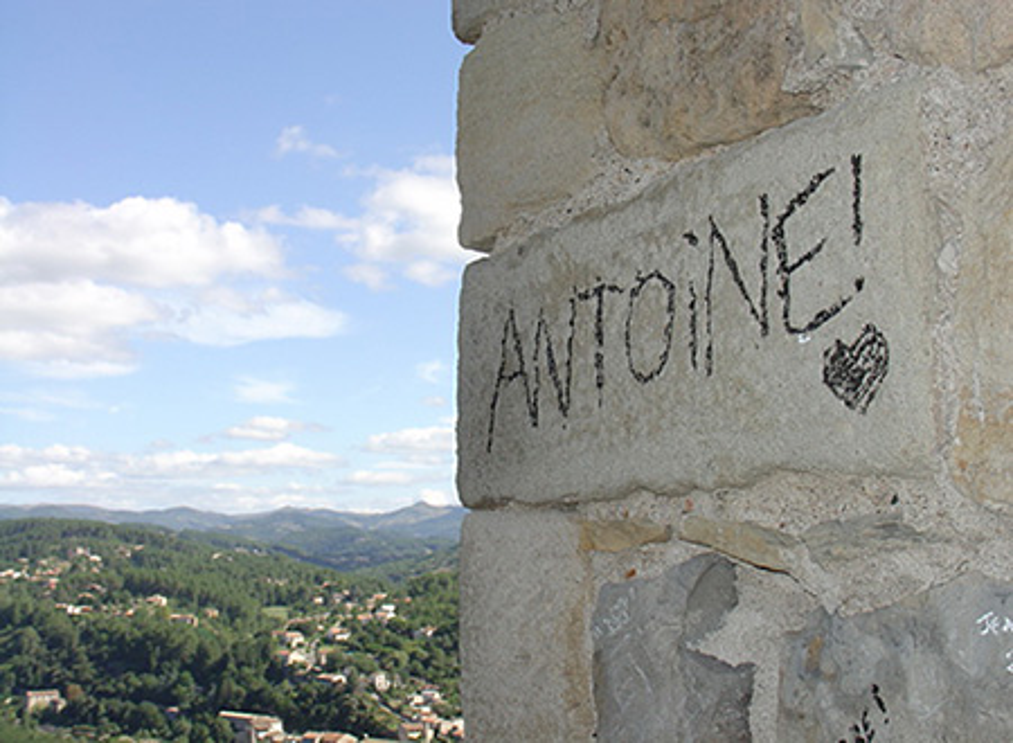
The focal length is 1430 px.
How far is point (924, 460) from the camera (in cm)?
101.0
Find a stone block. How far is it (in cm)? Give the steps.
Pixel: (714, 325)
Opposite edges: (458, 437), (935, 230)
Span in pixels = √((935 − 458)² + (437 − 230)²) = 520 px
True span ≈ 42.0 cm
Depth = focal length × true span ÷ span in pixels = 1430 × 42.0 ÷ 520 = 115.5 cm
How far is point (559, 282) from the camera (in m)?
1.354
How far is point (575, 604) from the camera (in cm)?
131.8
